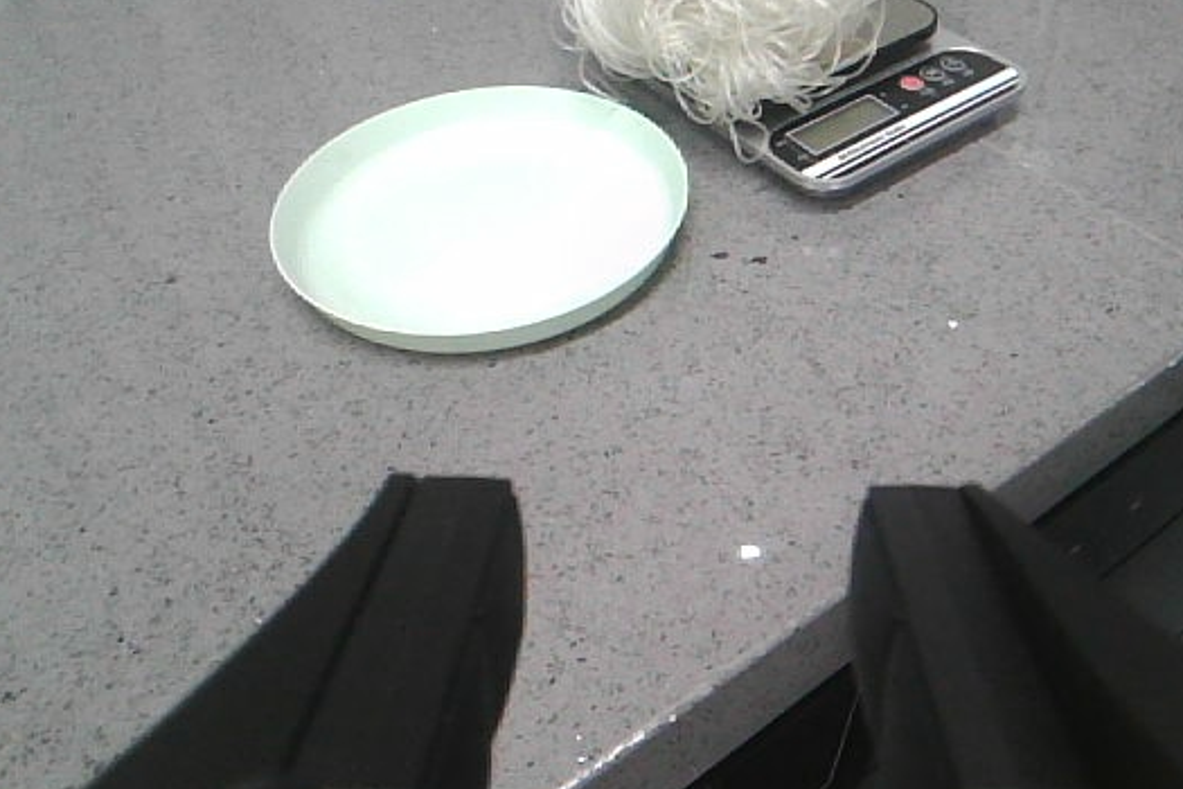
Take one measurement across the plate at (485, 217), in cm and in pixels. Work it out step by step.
Real size ≈ 17.8 cm
Edges: (270, 236), (686, 204)
Apparent size = sqrt((686 - 270)^2 + (236 - 204)^2) = 417 px
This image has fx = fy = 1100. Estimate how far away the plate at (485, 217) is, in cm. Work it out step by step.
Distance = focal length * real size / apparent size = 1100 * 17.8 / 417 = 47.0 cm
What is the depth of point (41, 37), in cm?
66.8
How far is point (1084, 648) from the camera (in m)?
0.081
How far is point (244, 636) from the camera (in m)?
0.351
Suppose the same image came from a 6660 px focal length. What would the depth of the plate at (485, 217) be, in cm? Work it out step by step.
Distance = focal length * real size / apparent size = 6660 * 17.8 / 417 = 284.3 cm
